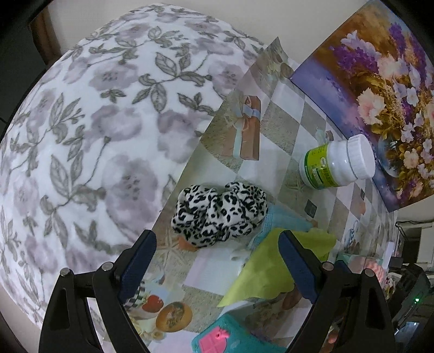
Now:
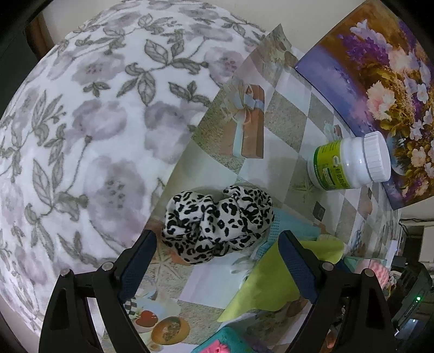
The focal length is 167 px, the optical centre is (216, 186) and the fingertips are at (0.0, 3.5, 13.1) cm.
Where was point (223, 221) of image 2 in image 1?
[225, 209]
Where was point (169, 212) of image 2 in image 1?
[180, 202]
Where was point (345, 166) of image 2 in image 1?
[331, 165]
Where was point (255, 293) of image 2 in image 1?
[252, 281]
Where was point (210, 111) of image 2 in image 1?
[215, 119]
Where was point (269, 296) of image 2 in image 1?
[265, 285]
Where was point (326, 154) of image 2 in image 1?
[315, 156]
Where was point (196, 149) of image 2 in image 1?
[203, 151]
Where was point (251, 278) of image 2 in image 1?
[248, 266]
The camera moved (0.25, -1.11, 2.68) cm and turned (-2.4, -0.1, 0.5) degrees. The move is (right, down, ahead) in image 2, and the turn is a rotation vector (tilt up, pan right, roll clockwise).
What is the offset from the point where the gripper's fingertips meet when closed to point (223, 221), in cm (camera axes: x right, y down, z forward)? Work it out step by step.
Match in image 1: (225, 209)
Lens distortion: small
Corrected for the turn = (225, 209) rotated by (2.4, 0.1, -0.5) degrees = (225, 202)
Disparity in y = 202 − 221 = -19 px
Pixels from centre = 202 − 186 = 16 px
Depth = (focal length × move down − pixels from centre × move ahead) ÷ disparity = (167 × (-1.11) − 16 × 2.68) ÷ (-19) = (-185.37 − 42.88) ÷ (-19) = -228.25 ÷ (-19) = 12.0 cm
Right of the camera = (x − centre x) × depth ÷ focal length = (223 − 216) × 12.0 ÷ 167 = 0.5 cm
Down from the camera = (y − centre y) × depth ÷ focal length = (221 − 186) × 12.0 ÷ 167 = 2.5 cm
From the fingertips = (right, down, depth) − fingertips = (0.5, 2.5, 12.0) − (0.0, 3.5, 13.1) = (0.5, -1.0, -1.1) cm
Between the fingers? maybe
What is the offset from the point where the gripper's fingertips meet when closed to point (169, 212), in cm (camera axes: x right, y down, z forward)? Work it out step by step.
Match in image 1: (180, 202)
Lens distortion: small
Corrected for the turn = (180, 202) rotated by (2.4, 0.1, -0.5) degrees = (181, 195)
Disparity in y = 195 − 212 = -17 px
Pixels from centre = 195 − 186 = 9 px
Depth = (focal length × move down − pixels from centre × move ahead) ÷ disparity = (167 × (-1.11) − 9 × 2.68) ÷ (-17) = (-185.37 − 24.12) ÷ (-17) = -209.49 ÷ (-17) = 12.3 cm
Right of the camera = (x − centre x) × depth ÷ focal length = (169 − 216) × 12.3 ÷ 167 = -3.5 cm
Down from the camera = (y − centre y) × depth ÷ focal length = (212 − 186) × 12.3 ÷ 167 = 1.9 cm
From the fingertips = (right, down, depth) − fingertips = (-3.5, 1.9, 12.3) − (0.0, 3.5, 13.1) = (-3.5, -1.6, -0.8) cm
Between the fingers? maybe
